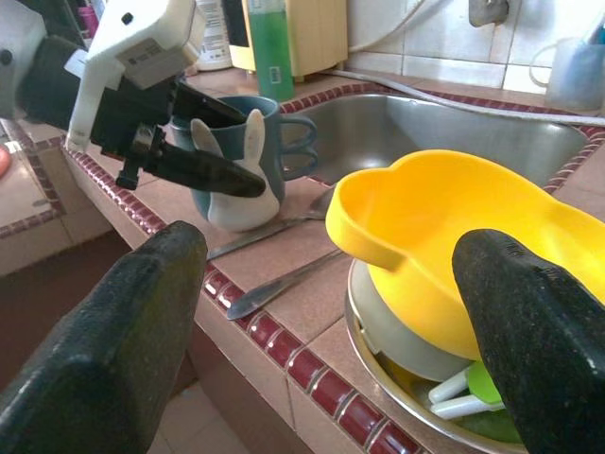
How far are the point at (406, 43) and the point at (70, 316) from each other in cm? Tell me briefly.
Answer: Measured in 3D, the distance from the point at (406, 43) to the point at (70, 316) is 75.6 centimeters.
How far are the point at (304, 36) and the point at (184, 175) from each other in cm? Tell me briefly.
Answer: Measured in 3D, the distance from the point at (304, 36) to the point at (184, 175) is 53.1 centimeters.
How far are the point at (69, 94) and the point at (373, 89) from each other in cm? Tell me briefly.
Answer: Measured in 3D, the distance from the point at (69, 94) to the point at (373, 89) is 57.5 centimeters.
